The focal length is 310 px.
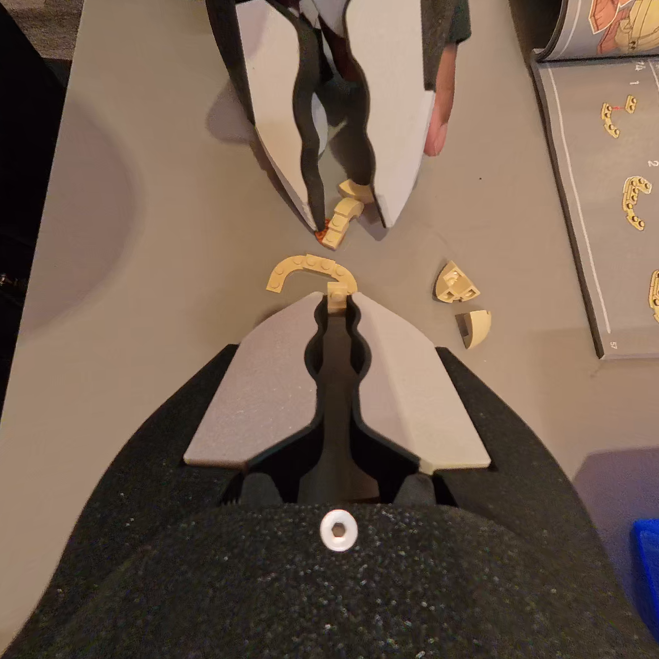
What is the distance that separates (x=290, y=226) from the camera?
0.572 feet

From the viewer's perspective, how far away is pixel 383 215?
0.143 m

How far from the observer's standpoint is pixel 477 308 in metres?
0.160

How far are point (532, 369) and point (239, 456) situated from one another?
0.489ft

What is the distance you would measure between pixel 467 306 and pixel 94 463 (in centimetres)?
20.1

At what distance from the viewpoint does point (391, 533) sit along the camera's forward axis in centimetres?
5.0

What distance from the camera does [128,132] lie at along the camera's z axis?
19.2 cm

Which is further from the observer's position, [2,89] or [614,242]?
[2,89]

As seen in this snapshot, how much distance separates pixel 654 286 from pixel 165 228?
267 mm

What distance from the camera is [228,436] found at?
70 millimetres

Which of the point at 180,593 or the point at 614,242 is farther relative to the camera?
the point at 614,242

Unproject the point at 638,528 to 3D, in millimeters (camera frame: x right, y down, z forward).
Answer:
(133, 85, 132)

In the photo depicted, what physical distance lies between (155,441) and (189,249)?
0.133 meters

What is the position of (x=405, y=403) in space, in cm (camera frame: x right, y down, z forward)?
(1.9, 1.8, 7.7)

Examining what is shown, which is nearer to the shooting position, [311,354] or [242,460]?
[242,460]

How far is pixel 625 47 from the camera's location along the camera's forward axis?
16.8 cm

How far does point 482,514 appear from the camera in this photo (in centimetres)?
5.6

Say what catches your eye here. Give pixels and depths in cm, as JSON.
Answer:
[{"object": "open instruction booklet", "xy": [626, 209], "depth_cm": 16.4}, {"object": "small tan brick", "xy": [336, 300], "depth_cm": 16.0}, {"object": "tan U-shaped plate", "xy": [308, 267], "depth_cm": 16.4}]
